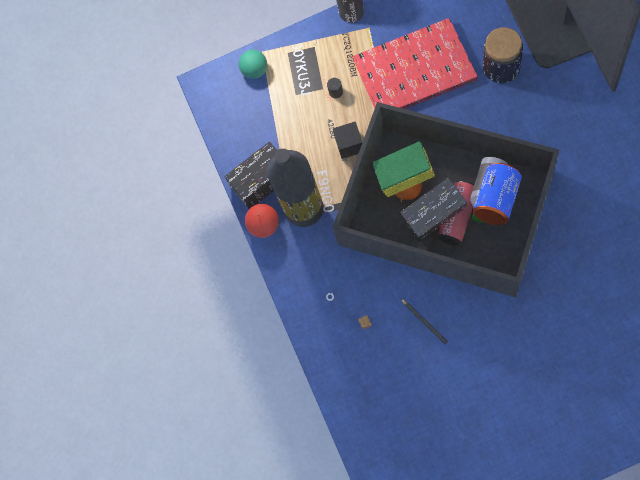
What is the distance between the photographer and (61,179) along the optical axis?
3111 millimetres

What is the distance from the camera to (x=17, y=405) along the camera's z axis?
2.915 metres

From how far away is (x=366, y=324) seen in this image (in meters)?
2.223

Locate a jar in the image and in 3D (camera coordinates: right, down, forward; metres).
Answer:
(502, 55), at (0.394, -0.398, 2.269)

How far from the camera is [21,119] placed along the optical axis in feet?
10.464

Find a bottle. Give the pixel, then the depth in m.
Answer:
(295,187), 2.106 m

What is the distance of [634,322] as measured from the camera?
85.68 inches

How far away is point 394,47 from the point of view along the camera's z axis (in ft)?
7.920

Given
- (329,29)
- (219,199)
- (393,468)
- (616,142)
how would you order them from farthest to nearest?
1. (219,199)
2. (329,29)
3. (616,142)
4. (393,468)

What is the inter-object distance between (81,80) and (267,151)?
1.113m

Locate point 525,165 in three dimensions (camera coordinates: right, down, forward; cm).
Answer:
(45.0, -16.3, 229.9)

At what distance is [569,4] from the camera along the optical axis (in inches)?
88.71

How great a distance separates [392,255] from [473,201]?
206mm

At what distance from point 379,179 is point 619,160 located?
530 millimetres

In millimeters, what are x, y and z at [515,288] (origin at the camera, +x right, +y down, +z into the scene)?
(401, 100, 2158)

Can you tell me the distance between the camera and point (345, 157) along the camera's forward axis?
2364mm

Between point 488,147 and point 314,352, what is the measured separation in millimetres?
580

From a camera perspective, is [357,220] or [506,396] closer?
[506,396]

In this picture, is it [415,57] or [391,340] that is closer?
[391,340]
